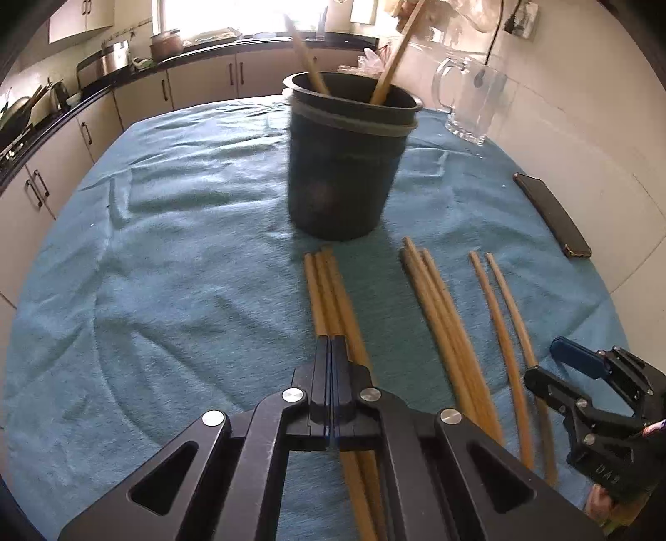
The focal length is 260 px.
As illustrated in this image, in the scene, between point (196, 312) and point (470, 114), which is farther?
point (470, 114)

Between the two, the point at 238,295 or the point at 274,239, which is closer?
the point at 238,295

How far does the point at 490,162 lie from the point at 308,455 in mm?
429

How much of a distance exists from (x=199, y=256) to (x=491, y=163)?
40.9 centimetres

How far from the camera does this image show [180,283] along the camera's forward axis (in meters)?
0.148

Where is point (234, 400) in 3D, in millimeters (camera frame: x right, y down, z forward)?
(-50, 64, 114)

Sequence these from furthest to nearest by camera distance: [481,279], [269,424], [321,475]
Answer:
[481,279], [321,475], [269,424]

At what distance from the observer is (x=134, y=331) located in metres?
0.124

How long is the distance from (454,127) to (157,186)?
1.505 feet

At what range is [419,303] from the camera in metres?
0.159

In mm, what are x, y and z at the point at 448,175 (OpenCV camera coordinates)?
(138, -119, 261)

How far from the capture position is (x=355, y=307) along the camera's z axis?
0.153 meters

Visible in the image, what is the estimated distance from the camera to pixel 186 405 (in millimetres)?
107

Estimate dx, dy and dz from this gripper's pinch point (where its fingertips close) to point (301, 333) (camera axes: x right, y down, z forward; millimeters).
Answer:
(-16, -3, 10)

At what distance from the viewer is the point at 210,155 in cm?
23.9

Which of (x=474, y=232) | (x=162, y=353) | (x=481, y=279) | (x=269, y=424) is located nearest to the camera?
(x=269, y=424)

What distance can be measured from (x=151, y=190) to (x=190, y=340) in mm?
173

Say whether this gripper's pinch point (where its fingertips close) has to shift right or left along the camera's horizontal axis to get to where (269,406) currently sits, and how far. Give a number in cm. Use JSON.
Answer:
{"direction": "left", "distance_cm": 1.9}

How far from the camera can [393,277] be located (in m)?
0.169

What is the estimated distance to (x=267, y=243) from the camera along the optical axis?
0.569 ft

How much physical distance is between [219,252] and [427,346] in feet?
0.490

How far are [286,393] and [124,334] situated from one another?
125mm

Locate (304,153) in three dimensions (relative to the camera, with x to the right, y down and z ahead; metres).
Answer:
(-0.015, -0.070, 0.132)

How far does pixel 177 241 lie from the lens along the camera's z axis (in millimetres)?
167

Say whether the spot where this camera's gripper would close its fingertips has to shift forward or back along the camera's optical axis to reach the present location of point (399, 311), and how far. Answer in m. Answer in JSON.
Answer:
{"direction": "forward", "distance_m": 0.024}

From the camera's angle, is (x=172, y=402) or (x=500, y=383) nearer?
(x=172, y=402)

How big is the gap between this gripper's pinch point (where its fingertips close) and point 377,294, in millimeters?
48
